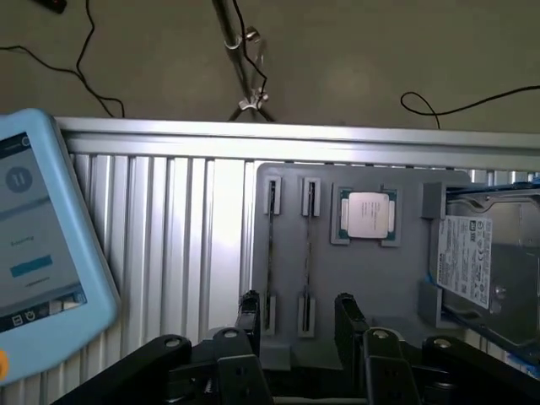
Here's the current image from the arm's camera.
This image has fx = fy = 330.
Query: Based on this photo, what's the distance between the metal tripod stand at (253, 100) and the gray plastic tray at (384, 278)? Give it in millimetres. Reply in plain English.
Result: The distance is about 591 mm.
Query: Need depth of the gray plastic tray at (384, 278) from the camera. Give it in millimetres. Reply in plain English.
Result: Looks like 319 mm.
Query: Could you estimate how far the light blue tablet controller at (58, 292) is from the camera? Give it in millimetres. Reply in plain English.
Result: The camera is 296 mm from the light blue tablet controller at (58, 292).
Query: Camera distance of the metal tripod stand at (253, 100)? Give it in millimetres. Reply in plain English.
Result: It's roughly 792 mm from the lens.
